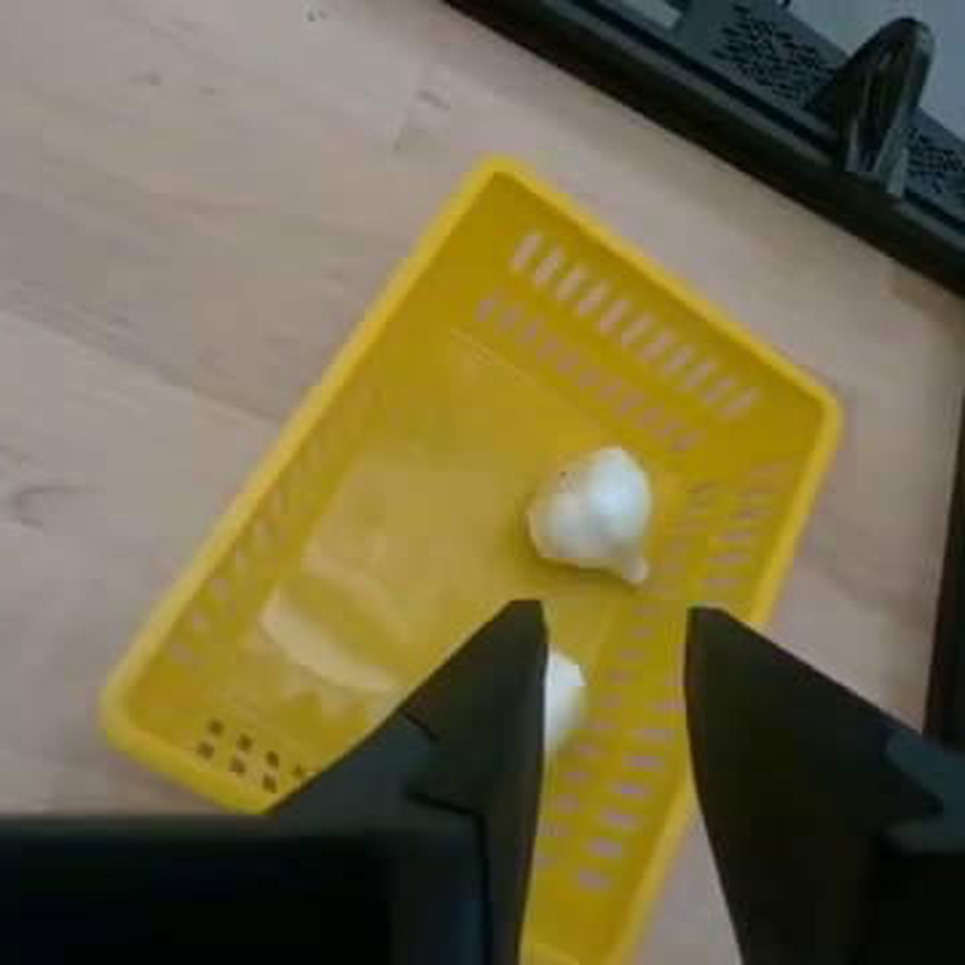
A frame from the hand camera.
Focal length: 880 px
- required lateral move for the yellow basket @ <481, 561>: Left.
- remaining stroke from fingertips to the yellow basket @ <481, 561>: 12 centimetres.
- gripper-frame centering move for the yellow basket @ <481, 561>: 3 centimetres left / 5 centimetres down.
